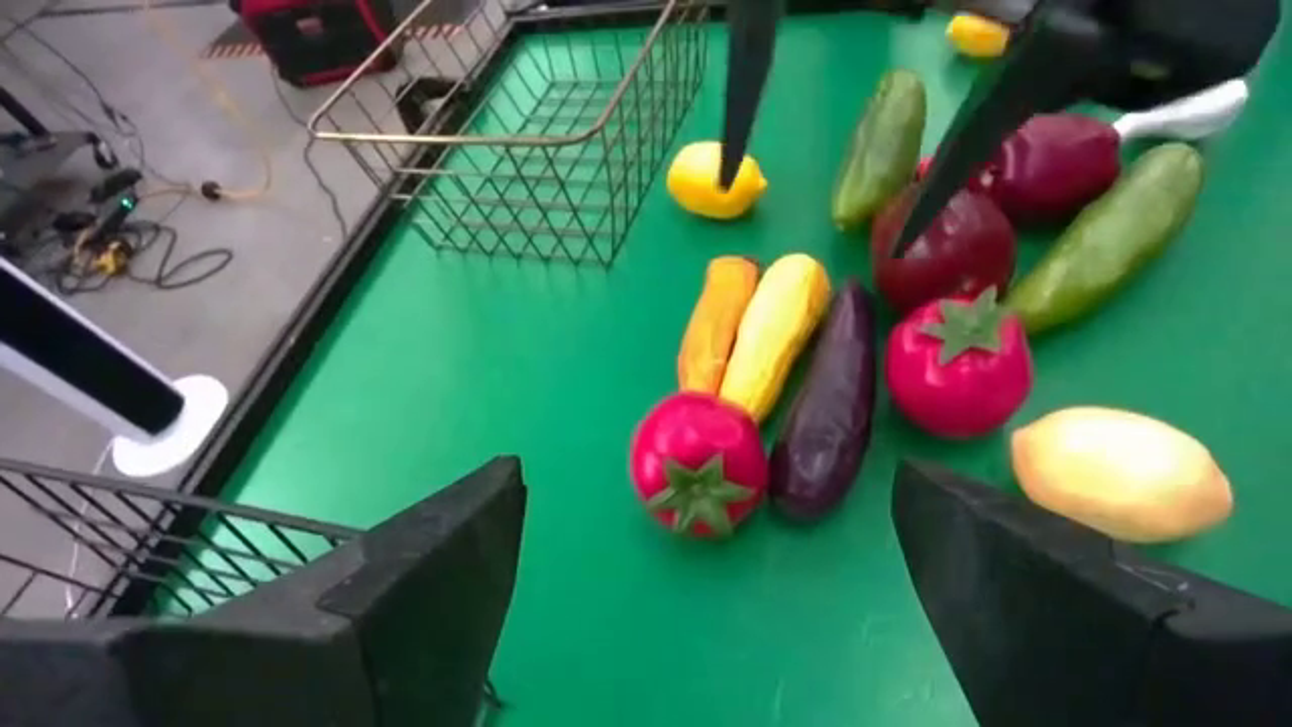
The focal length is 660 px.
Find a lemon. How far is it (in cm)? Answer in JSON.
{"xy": [697, 162], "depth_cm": 45.4}
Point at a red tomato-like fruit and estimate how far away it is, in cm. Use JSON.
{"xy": [957, 356], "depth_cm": 30.2}
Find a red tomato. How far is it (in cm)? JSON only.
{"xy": [697, 457], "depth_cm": 29.7}
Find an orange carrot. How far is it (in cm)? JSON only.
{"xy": [733, 271], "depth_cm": 40.4}
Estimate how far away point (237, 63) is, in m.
3.047
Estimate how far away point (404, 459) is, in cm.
41.1
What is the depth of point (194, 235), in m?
2.260
